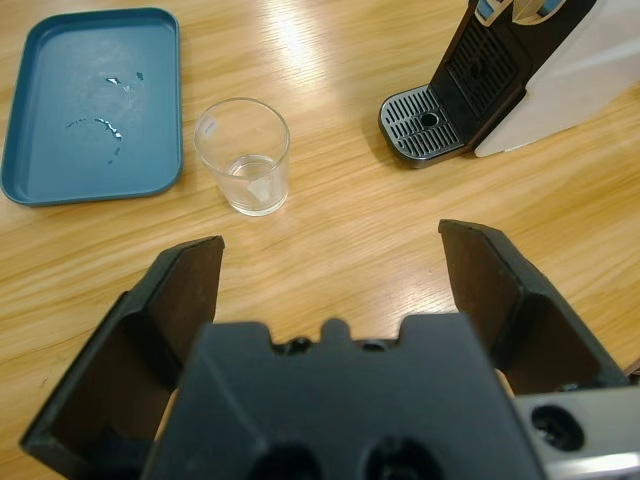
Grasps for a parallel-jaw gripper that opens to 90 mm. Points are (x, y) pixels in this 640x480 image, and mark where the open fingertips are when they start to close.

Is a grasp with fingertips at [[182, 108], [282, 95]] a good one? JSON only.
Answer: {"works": false, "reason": "misses"}

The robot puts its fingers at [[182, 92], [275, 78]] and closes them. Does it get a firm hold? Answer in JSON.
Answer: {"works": false, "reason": "misses"}

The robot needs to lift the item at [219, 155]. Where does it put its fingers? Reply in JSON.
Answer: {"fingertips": [[190, 157], [295, 137]]}

